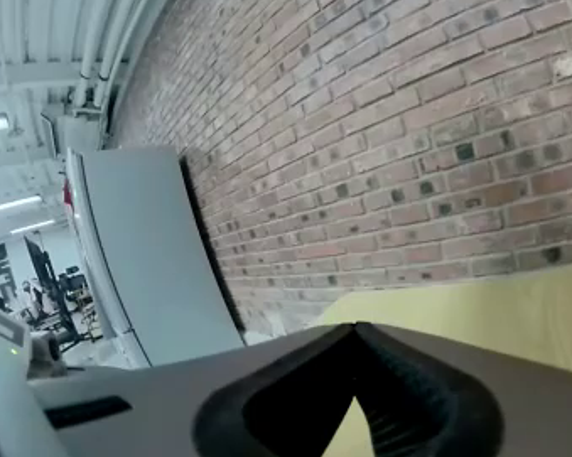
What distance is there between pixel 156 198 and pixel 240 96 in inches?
27.22

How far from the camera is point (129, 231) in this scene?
3.949ft

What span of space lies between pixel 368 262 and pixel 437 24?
70.0 centimetres

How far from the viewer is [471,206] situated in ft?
1.64

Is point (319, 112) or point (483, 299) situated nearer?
point (483, 299)

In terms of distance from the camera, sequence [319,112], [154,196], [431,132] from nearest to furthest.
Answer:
[431,132], [319,112], [154,196]

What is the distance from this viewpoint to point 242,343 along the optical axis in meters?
1.49

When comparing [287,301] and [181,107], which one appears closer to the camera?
[287,301]

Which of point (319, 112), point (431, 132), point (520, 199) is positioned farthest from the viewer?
point (319, 112)

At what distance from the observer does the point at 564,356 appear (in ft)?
0.50

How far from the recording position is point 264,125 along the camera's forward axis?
0.93 meters

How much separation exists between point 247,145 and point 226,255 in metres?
0.63

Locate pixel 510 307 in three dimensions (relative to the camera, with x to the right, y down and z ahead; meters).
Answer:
(0.311, 0.127, 0.270)

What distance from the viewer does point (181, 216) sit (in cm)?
139.2

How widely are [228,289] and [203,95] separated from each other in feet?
3.48

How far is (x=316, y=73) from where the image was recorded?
70.1cm

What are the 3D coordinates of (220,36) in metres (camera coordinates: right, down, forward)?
(-0.343, -0.847, 0.989)

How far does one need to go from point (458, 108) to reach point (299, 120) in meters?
0.50

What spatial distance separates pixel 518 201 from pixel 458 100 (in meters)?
0.28

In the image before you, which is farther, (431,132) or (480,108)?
(431,132)

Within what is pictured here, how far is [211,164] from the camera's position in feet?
4.19

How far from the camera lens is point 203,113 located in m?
1.22

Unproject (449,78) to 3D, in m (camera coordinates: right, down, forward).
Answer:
(0.364, -0.350, 0.443)
